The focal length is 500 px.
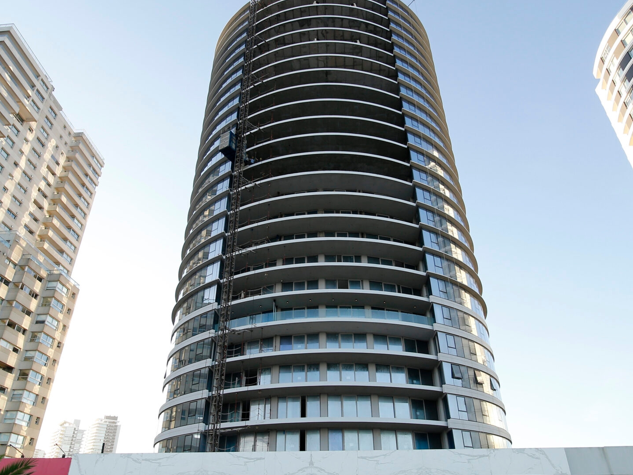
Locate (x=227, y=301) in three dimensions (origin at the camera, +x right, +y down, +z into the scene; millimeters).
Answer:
(-7704, 5560, 42992)

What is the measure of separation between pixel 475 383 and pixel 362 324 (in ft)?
34.3

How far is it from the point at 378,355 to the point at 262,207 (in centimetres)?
1769

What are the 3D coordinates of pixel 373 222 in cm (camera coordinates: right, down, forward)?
(512, -127, 4515)

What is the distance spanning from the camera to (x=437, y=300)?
42341 mm

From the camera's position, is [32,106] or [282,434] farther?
[32,106]

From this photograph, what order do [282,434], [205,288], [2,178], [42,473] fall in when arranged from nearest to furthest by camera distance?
[42,473] < [282,434] < [205,288] < [2,178]

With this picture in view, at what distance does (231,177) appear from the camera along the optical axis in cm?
4935

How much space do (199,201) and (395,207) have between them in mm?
21626

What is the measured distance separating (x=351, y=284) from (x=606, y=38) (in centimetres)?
6524

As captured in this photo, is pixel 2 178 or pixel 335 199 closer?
pixel 335 199

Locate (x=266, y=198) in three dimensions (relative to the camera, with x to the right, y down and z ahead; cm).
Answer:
(-469, -360, 4725)

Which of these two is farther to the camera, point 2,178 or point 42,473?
point 2,178

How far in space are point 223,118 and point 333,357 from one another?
30.5m

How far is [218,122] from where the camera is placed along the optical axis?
56757 millimetres

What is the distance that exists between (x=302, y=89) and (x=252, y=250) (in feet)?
64.8

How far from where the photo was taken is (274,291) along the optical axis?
144ft

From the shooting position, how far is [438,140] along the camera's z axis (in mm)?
54887

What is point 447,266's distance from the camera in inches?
1797

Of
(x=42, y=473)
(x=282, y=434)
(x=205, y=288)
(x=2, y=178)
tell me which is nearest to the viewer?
(x=42, y=473)

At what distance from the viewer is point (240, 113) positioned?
5397 cm

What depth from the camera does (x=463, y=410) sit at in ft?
124

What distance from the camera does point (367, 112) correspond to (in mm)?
54639
